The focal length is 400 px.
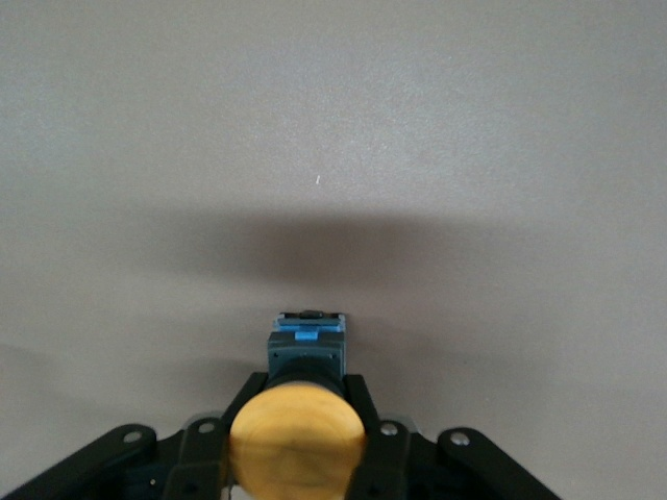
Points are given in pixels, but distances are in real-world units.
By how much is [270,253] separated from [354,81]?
0.08 meters

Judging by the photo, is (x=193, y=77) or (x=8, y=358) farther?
(x=8, y=358)

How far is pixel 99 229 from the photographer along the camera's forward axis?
0.593 ft

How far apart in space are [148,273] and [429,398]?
0.14 metres

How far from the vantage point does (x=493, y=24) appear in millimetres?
160

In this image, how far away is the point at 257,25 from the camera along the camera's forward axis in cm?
16.5

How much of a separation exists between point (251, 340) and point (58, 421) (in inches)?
4.21

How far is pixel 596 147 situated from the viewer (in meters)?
0.17

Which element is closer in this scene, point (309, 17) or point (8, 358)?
point (309, 17)

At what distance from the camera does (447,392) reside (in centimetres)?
18.3

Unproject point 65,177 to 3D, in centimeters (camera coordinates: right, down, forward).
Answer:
(-12.1, -3.3, 17.8)

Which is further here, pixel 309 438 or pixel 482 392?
pixel 482 392

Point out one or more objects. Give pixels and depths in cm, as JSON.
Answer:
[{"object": "yellow button", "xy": [297, 444], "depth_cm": 10.6}]

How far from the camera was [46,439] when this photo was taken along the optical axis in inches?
7.77

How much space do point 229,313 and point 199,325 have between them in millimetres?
16

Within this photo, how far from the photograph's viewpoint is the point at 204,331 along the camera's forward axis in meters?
0.18

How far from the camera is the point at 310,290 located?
179 mm

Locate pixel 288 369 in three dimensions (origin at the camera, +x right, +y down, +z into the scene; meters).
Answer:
(-0.016, 0.039, 0.134)
